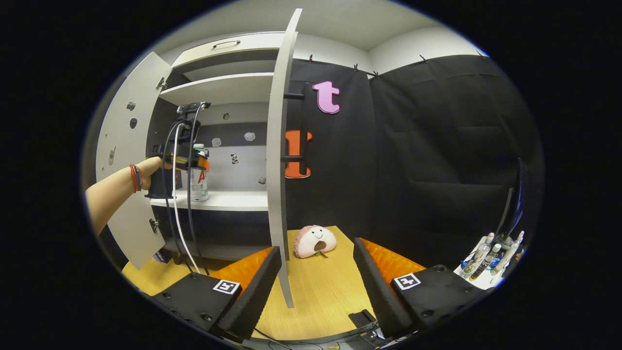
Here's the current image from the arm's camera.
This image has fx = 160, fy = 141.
The depth of the desk near (321,291) is 427 millimetres.
The desk near (321,291) and the plush toy near (315,240) are 275 millimetres apart.
The Euclidean distance from the point at (236,77) to the point at (416,247) measures 1387 millimetres.
